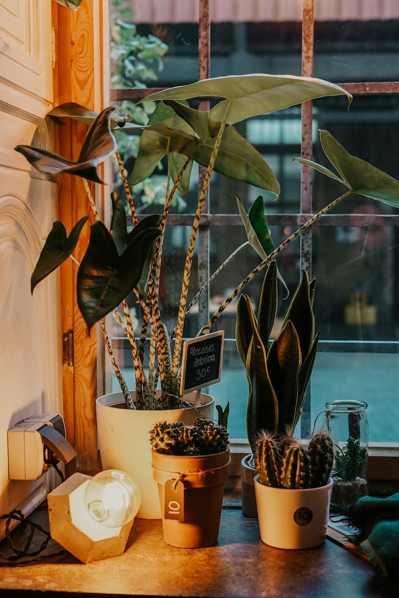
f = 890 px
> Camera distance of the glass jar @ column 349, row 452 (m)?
1.45 metres
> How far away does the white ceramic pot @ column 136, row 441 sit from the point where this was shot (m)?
1.40 metres
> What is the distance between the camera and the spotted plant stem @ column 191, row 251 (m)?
1.43 metres
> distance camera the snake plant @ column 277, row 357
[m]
1.42 metres
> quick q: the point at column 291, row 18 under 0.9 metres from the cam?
no
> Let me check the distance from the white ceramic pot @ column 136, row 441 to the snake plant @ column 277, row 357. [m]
0.26 metres
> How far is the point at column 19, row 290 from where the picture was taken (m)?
1.41 metres
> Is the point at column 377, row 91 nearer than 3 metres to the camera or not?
yes
